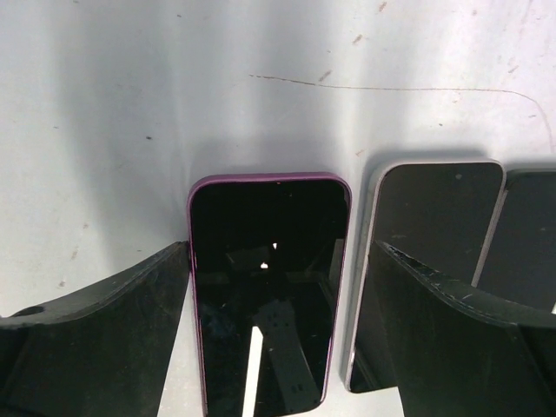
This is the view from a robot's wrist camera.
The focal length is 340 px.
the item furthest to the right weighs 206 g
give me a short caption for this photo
gripper reaching over dark rectangular devices

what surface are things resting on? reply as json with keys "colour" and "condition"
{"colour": "white", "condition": "scratched and marked"}

The gripper needs to line up with the purple-edged phone seen at <265, 295>; what side-to-side move does that take? [m] Format: JSON Positive means right.
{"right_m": -0.007}

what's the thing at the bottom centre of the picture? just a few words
shiny black slab with a purple edge, like a phone

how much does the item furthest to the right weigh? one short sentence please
it weighs 206 g.

